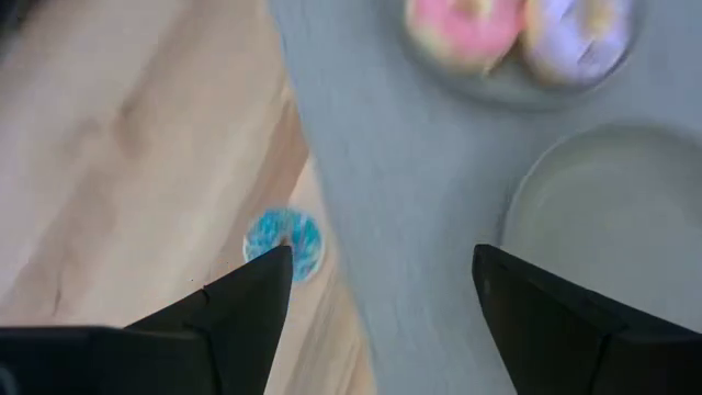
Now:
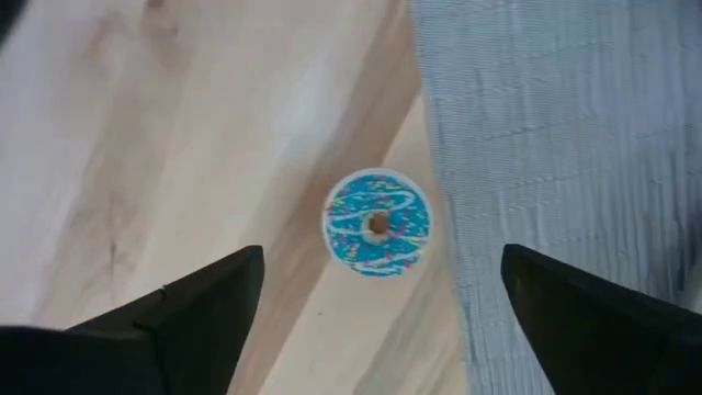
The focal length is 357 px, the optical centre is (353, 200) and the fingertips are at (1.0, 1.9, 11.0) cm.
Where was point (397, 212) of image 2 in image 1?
[296, 231]
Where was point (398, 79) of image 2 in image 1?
[293, 153]
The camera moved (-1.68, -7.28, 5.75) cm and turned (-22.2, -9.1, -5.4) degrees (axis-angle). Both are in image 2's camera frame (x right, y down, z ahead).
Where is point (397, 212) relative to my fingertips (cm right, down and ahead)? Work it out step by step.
Same point in image 1: (296, 231)
Lens distortion: small
With the camera's turn undone = (296, 231) rotated by (22.2, 9.1, 5.4) degrees = (357, 87)
Disparity in y = 87 - 212 = -125 px
Pixels from centre = 87 - 200 = -113 px
Depth = (focal length * move down - pixels from centre * move ahead) / disparity = (357 * (-7.28) - (-113) * 5.75) / (-125) = (-2598.96 - (-649.75)) / (-125) = -1949.21 / (-125) = 15.6 cm
Right of the camera = (x - centre x) * depth / focal length = (397 - 353) * 15.6 / 357 = 1.9 cm
Down from the camera = (y - centre y) * depth / focal length = (212 - 200) * 15.6 / 357 = 0.5 cm
Offset = (right, down, depth) - fingertips = (1.9, 0.5, 15.6) - (1.0, 1.9, 11.0) = (0.9, -1.4, 4.6) cm
Between the fingers? no
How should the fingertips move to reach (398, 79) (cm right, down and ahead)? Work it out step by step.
Same point in image 1: (293, 153)
Lens distortion: small
With the camera's turn undone = (293, 153) rotated by (22.2, 9.1, 5.4) degrees = (359, -6)
Disparity in y = -6 - 79 = -85 px
Pixels from centre = -6 - 200 = -206 px
Depth = (focal length * move down - pixels from centre * move ahead) / disparity = (357 * (-7.28) - (-206) * 5.75) / (-85) = (-2598.96 - (-1184.5)) / (-85) = -1414.46 / (-85) = 16.6 cm
Right of the camera = (x - centre x) * depth / focal length = (398 - 353) * 16.6 / 357 = 2.1 cm
Down from the camera = (y - centre y) * depth / focal length = (79 - 200) * 16.6 / 357 = -5.6 cm
Offset = (right, down, depth) - fingertips = (2.1, -5.6, 16.6) - (1.0, 1.9, 11.0) = (1.1, -7.5, 5.6) cm
Between the fingers? no
